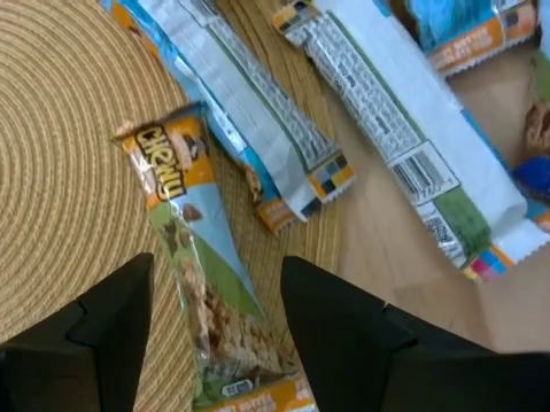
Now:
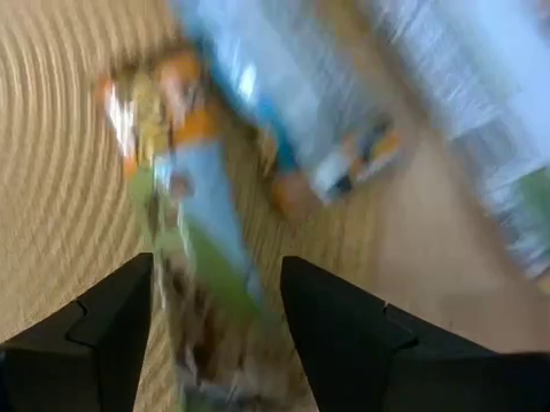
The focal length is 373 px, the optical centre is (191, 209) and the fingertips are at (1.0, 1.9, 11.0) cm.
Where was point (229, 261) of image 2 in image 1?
[229, 268]
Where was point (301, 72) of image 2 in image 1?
[276, 124]
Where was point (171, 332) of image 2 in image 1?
[189, 323]
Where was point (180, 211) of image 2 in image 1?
[192, 232]
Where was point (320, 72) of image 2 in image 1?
[290, 122]
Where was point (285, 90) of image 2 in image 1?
[264, 137]
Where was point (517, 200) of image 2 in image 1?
[442, 210]
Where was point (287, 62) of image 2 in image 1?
[265, 117]
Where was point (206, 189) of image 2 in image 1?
[209, 215]
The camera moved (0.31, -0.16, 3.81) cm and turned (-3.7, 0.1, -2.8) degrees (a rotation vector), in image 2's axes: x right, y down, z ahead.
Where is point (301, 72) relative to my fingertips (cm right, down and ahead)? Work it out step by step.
Same point in image 1: (276, 124)
Lens distortion: small
Without the rotation = (276, 124) rotated by (3.7, -0.1, 2.8) degrees = (281, 103)
Disparity in y = 103 - 72 = 31 px
Pixels from centre = 103 - 209 = -106 px
Depth = (focal length * move down - pixels from centre * move ahead) / disparity = (373 * (-0.16) - (-106) * 3.81) / 31 = (-59.68 - (-403.86)) / 31 = 344.18 / 31 = 11.1 cm
Right of the camera = (x - centre x) * depth / focal length = (301 - 191) * 11.1 / 373 = 3.3 cm
Down from the camera = (y - centre y) * depth / focal length = (72 - 209) * 11.1 / 373 = -4.1 cm
From the fingertips = (right, down, depth) - fingertips = (3.3, -4.1, 11.1) - (1.0, 1.9, 11.0) = (2.3, -6.0, 0.1) cm
Would the fingertips close on that exact spot? no
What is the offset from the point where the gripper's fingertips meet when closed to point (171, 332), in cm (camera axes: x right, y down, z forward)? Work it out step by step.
Same point in image 1: (189, 323)
Lens distortion: small
Without the rotation = (189, 323) rotated by (3.7, -0.1, 2.8) degrees = (184, 297)
Disparity in y = 297 - 332 = -35 px
Pixels from centre = 297 - 209 = 88 px
Depth = (focal length * move down - pixels from centre * move ahead) / disparity = (373 * (-0.16) - 88 * 3.81) / (-35) = (-59.68 - 335.28) / (-35) = -394.96 / (-35) = 11.3 cm
Right of the camera = (x - centre x) * depth / focal length = (171 - 191) * 11.3 / 373 = -0.6 cm
Down from the camera = (y - centre y) * depth / focal length = (332 - 209) * 11.3 / 373 = 3.7 cm
From the fingertips = (right, down, depth) - fingertips = (-0.6, 3.7, 11.3) - (1.0, 1.9, 11.0) = (-1.6, 1.8, 0.3) cm
Would the fingertips close on that exact spot? no
